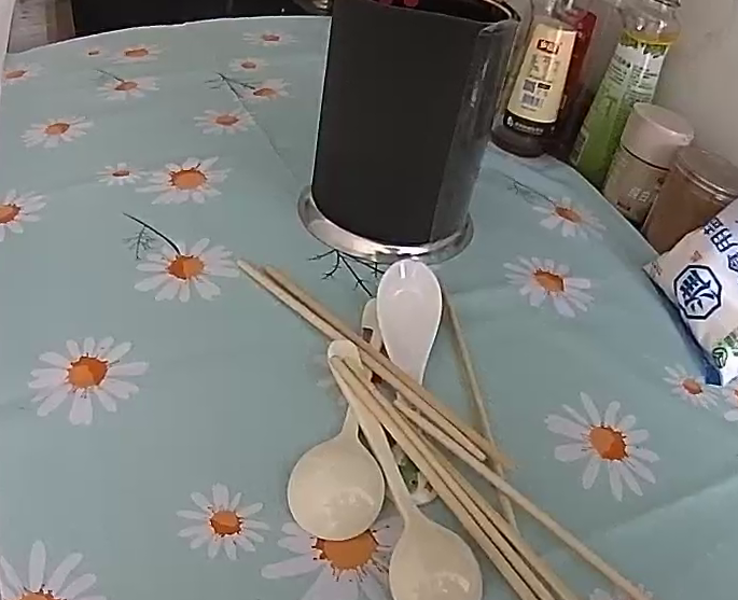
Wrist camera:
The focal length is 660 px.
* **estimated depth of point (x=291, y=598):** 24.8 centimetres
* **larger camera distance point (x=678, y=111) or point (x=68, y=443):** Point (x=678, y=111)
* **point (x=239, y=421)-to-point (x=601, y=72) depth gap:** 22.6 centimetres
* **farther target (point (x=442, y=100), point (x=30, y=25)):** Point (x=30, y=25)
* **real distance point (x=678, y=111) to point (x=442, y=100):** 28.1 centimetres
